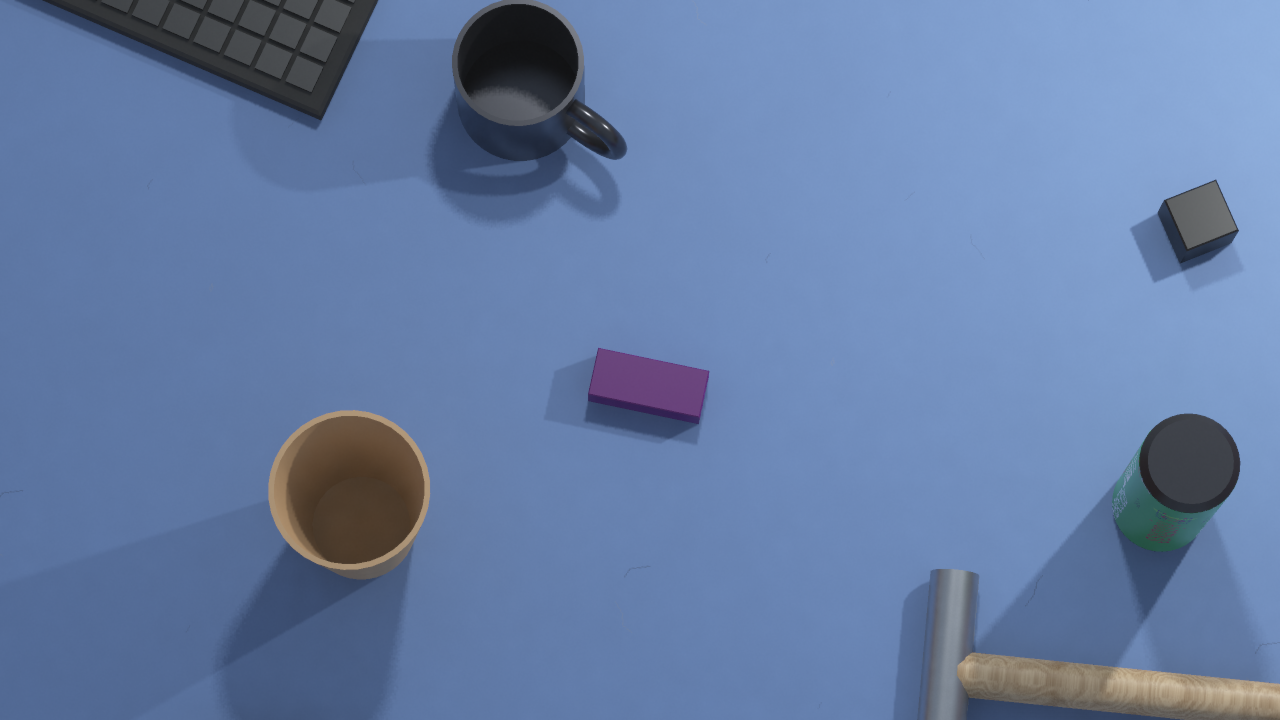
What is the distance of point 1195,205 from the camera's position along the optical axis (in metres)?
2.376

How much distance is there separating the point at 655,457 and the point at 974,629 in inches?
7.89

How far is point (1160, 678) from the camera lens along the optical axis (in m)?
2.330

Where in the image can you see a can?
(1175, 482)

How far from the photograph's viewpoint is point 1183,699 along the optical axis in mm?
2326

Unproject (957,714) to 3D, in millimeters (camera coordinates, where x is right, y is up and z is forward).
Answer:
(172, -192, 2325)

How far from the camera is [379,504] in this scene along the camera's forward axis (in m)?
2.367

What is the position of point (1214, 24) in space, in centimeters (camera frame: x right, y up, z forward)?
(32.6, 19.0, 243.1)

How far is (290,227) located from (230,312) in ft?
0.193

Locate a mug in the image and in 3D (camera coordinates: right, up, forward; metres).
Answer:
(526, 84), at (-0.064, 0.155, 2.417)

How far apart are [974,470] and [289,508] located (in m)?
0.382

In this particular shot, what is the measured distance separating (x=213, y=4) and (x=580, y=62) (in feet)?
0.726

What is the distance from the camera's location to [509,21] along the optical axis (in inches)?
93.82

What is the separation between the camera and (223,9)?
2.411 metres

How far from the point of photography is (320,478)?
2343 millimetres

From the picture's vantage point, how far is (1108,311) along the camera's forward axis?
2.396 m
